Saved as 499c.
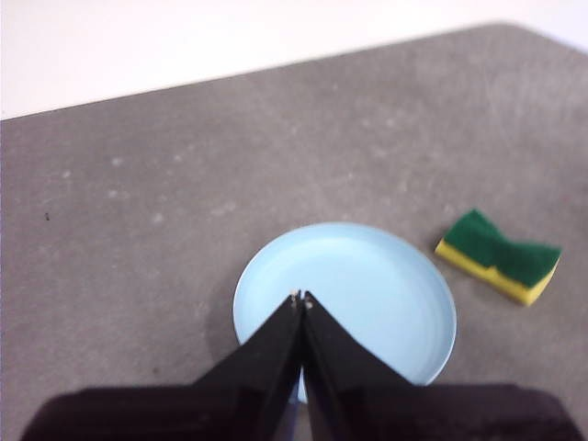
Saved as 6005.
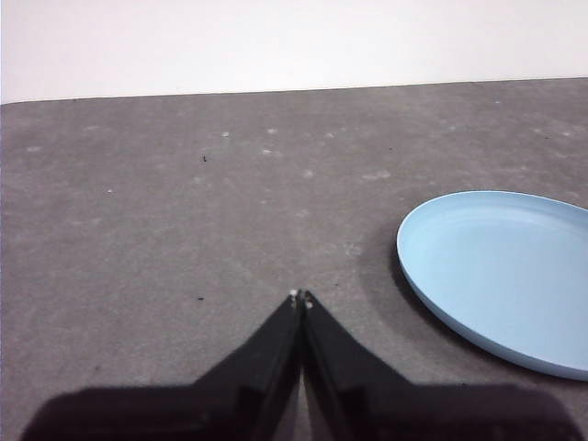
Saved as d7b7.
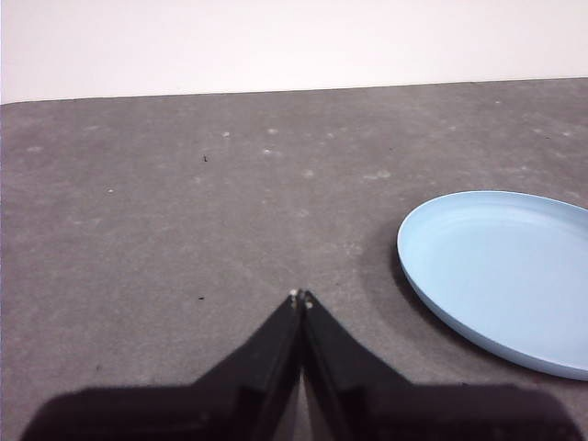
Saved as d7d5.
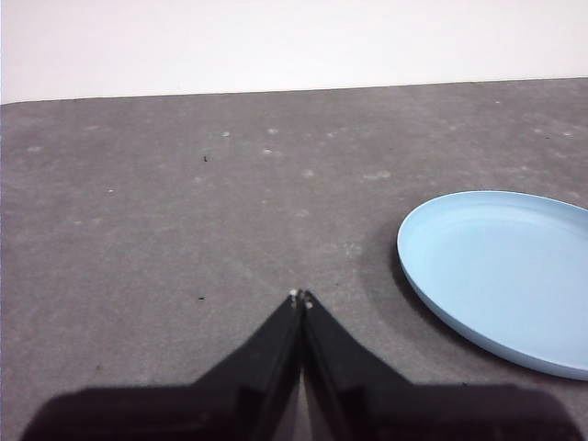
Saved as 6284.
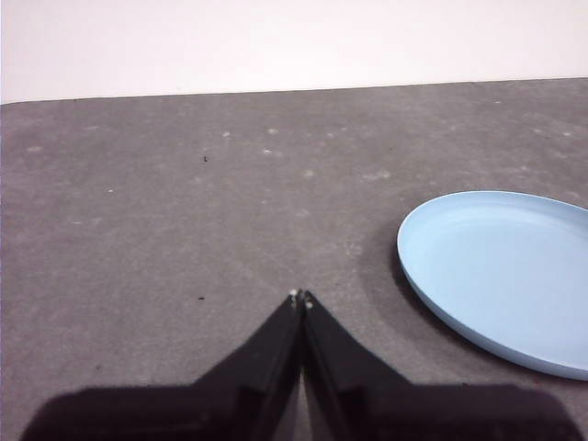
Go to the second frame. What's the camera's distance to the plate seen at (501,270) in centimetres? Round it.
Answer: 32 cm
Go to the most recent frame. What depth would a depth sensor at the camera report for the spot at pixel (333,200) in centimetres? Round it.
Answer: 42 cm
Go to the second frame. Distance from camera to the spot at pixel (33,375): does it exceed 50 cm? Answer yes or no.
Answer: no
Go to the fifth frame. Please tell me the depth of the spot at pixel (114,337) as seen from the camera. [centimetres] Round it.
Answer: 26 cm
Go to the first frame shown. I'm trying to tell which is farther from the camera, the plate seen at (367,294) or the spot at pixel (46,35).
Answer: the spot at pixel (46,35)
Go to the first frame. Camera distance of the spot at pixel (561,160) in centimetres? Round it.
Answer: 59 cm
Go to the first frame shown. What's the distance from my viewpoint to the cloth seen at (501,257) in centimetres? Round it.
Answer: 42 cm
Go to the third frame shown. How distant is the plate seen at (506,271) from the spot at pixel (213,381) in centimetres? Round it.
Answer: 30 cm
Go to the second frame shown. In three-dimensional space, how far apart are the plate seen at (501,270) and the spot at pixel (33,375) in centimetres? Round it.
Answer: 32 cm
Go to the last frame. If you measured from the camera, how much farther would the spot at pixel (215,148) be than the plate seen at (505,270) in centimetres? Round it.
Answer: 20 cm
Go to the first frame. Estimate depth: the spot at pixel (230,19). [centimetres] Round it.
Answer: 71 cm
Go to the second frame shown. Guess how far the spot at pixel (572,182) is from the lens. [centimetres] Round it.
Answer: 46 cm
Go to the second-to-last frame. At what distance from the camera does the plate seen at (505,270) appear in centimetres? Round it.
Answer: 32 cm
